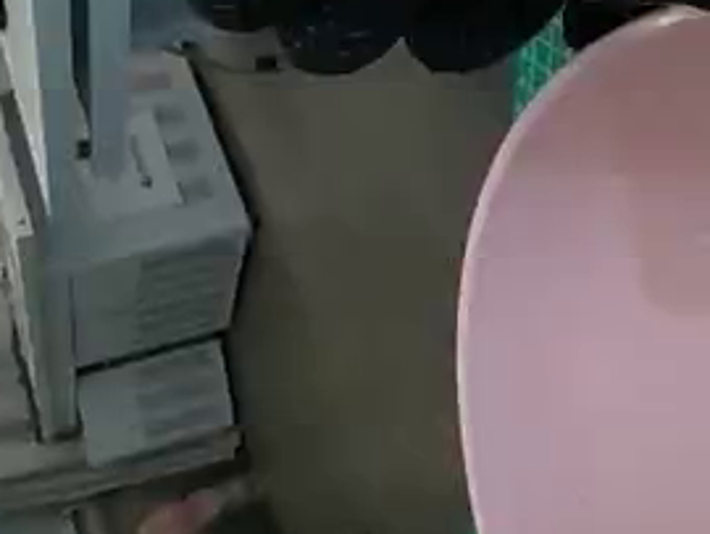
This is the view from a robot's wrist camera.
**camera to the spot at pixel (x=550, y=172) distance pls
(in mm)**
Depth: 172 mm.

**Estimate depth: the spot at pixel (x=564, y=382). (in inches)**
Somewhere near 8.0 in.

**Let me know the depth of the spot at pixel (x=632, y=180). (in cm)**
The spot at pixel (x=632, y=180) sits about 17.4 cm away.

